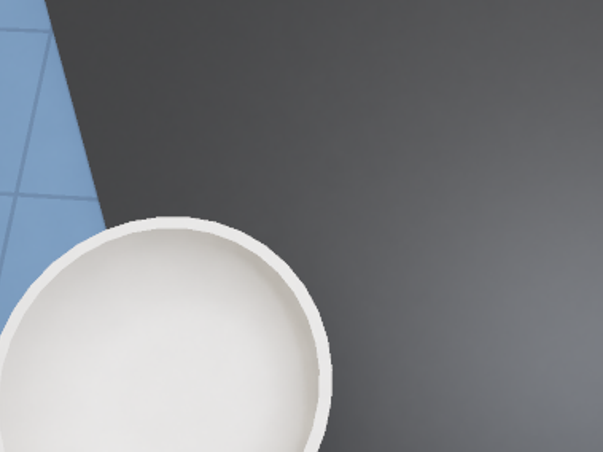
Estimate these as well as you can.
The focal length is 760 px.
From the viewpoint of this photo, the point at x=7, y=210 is 9 inches away.
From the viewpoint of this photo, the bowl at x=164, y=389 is 8 inches away.
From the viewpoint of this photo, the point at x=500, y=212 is 8 inches away.
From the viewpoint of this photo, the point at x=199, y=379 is 8 inches away.
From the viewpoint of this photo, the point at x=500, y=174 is 9 inches away.
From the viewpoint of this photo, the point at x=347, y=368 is 8 inches away.
